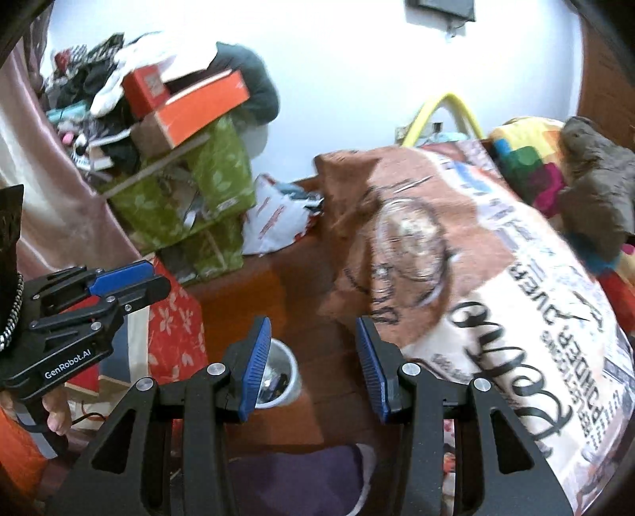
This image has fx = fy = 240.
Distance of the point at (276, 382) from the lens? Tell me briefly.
The camera is 0.674 m from the point at (276, 382).
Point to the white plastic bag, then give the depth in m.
(278, 222), 0.946 m
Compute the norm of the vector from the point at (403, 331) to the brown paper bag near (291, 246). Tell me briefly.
This photo doesn't show any brown paper bag.
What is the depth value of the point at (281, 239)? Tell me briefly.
The depth is 0.997 m.
